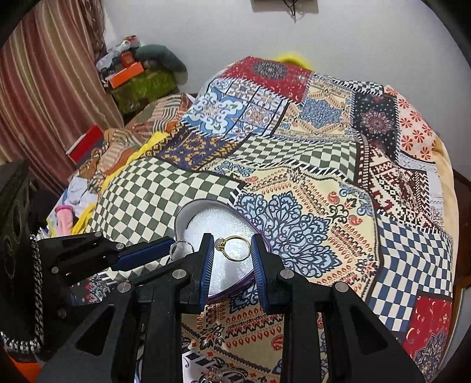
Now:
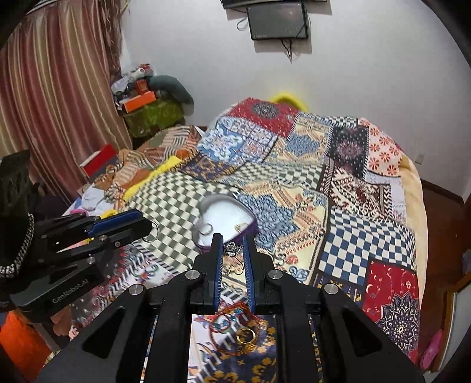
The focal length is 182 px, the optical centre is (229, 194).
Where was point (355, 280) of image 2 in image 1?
[398, 327]
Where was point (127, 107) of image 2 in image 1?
[113, 83]
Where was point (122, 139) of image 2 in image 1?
[111, 117]
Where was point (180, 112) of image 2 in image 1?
[172, 81]
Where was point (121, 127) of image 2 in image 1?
[110, 104]
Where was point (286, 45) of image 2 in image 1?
[288, 4]
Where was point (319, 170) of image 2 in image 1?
[354, 151]
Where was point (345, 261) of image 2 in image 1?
[393, 304]
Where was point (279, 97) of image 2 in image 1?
[283, 58]
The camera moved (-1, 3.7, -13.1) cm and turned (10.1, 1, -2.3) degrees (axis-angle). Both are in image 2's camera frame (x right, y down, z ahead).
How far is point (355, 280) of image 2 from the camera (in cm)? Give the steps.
In image 1: (398, 327)
Lens distortion: too large to triangulate
Depth ≈ 19.1 cm
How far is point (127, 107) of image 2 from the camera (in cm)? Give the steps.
In image 1: (113, 83)
Lens distortion: too large to triangulate
Depth ≈ 123.3 cm
